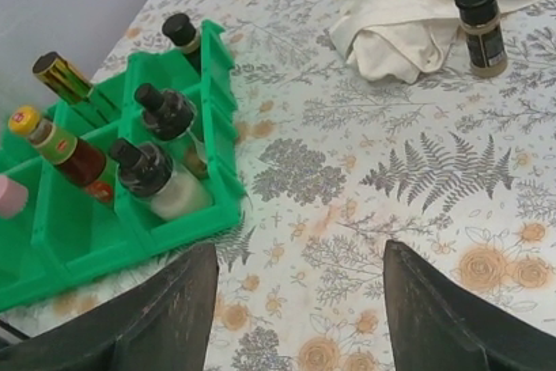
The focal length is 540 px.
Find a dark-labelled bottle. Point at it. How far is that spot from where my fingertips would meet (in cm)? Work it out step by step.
Where the fingertips would meet: pixel (298, 255), depth ≈ 14.9 cm
Dark-labelled bottle: pixel (78, 159), depth ≈ 60.6 cm
Forward = object depth − fingertip depth = 60.6 − 14.9 = 45.7 cm
Right of the fingertips ≈ -25.5 cm
Down from the fingertips ≈ -5.0 cm
Distance = √(forward² + right² + down²) = √(45.7² + (-25.5)² + (-5.0)²) = 52.6 cm
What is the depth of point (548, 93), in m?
0.550
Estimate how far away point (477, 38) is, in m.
0.549
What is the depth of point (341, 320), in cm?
50.8
